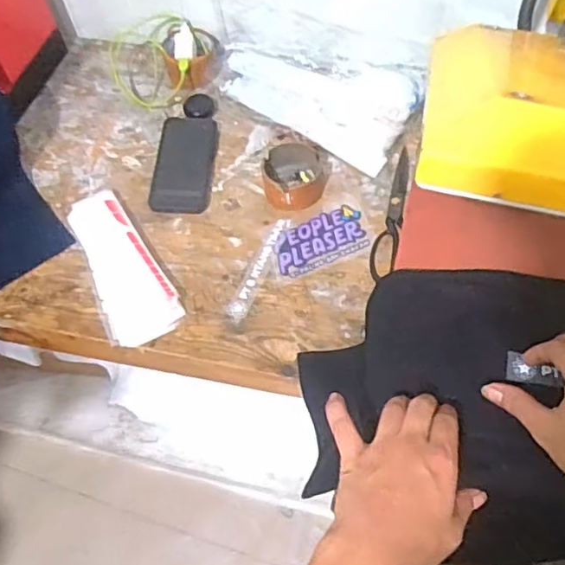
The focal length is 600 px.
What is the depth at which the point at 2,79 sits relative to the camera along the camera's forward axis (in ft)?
2.914

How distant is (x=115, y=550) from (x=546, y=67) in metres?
1.281

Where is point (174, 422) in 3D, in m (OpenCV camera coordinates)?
(-0.248, 0.322, 1.409)

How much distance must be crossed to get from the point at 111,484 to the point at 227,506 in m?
0.269

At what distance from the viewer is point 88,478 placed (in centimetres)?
141.2

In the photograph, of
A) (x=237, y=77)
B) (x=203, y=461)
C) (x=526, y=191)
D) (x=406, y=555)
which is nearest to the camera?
(x=526, y=191)

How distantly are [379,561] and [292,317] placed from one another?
38.9 centimetres

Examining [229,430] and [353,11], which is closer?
[353,11]

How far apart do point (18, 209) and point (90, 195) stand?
0.312ft

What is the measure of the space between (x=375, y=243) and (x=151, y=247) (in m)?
0.298

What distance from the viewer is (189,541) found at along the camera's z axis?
1.359 m

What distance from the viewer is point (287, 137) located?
89.4 centimetres

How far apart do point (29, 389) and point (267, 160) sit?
2.983 ft

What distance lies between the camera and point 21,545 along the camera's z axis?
4.444 ft

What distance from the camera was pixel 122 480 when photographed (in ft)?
4.602

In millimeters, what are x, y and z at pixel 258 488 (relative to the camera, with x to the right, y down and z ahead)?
(-54, 462, 1368)

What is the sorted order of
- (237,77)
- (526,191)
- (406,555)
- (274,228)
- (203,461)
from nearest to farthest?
(526,191) < (406,555) < (274,228) < (237,77) < (203,461)

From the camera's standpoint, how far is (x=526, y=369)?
1.760 ft

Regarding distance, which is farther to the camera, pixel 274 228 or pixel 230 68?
pixel 230 68

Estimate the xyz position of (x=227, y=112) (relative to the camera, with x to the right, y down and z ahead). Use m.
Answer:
(-0.085, -0.261, 0.924)

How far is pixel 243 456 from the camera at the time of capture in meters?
1.382

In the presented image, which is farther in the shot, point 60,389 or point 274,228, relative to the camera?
point 60,389

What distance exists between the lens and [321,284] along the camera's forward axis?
77.6cm
